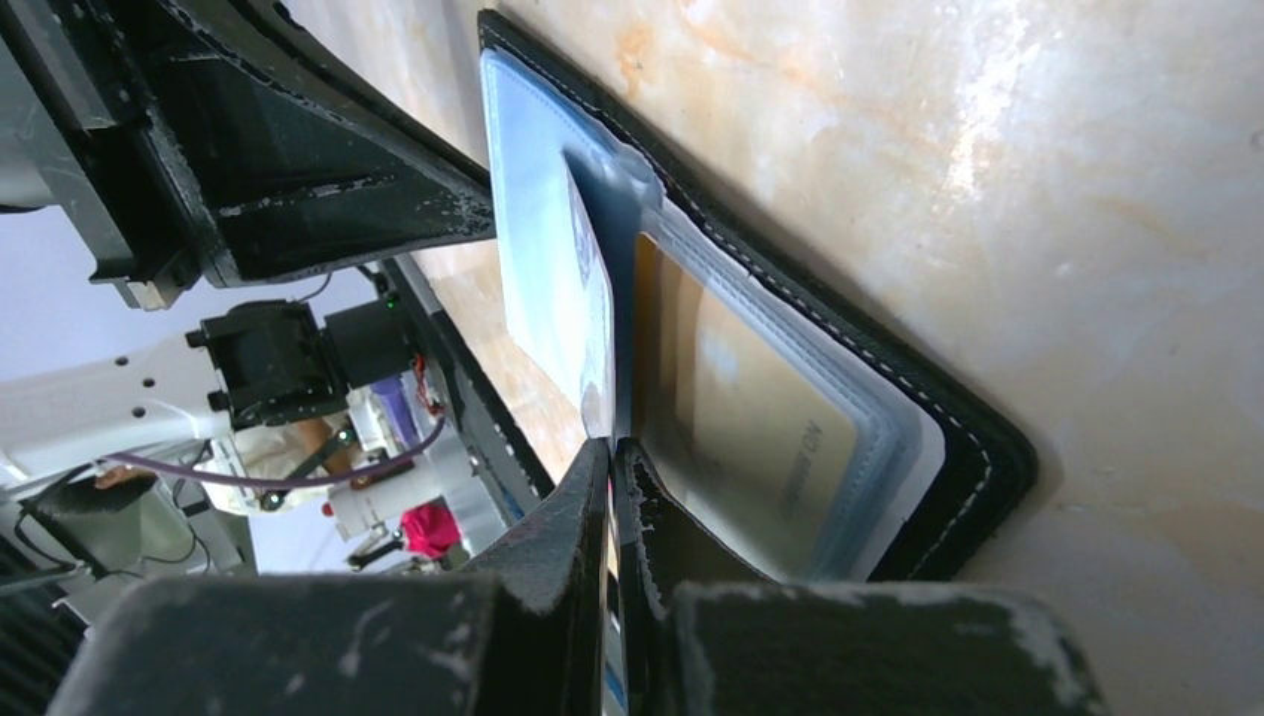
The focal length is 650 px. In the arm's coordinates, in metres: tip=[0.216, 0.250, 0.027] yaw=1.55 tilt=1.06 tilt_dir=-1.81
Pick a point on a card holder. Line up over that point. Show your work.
Card holder: pixel (923, 424)
Where the gripper would land: (680, 424)
Offset right in the picture ≈ 0.060 m
Offset up in the picture ≈ 0.054 m
Picture right, in the arm's axes = (cos(yaw), sin(yaw)) = (cos(1.55), sin(1.55)) = (0.021, 1.000)
Picture up, in the arm's axes = (-sin(yaw), cos(yaw)) = (-1.000, 0.021)
Move = offset right × picture right + offset up × picture up = 0.060 × (0.021, 1.000) + 0.054 × (-1.000, 0.021) = (-0.053, 0.061) m
Goal = tip + move = (0.216, 0.250) + (-0.053, 0.061) = (0.163, 0.311) m
Distance to move = √((-0.053)² + 0.061²) = 0.081 m
Lined up before moving (within 0.02 m)? 0.081 ≥ 0.02, so no
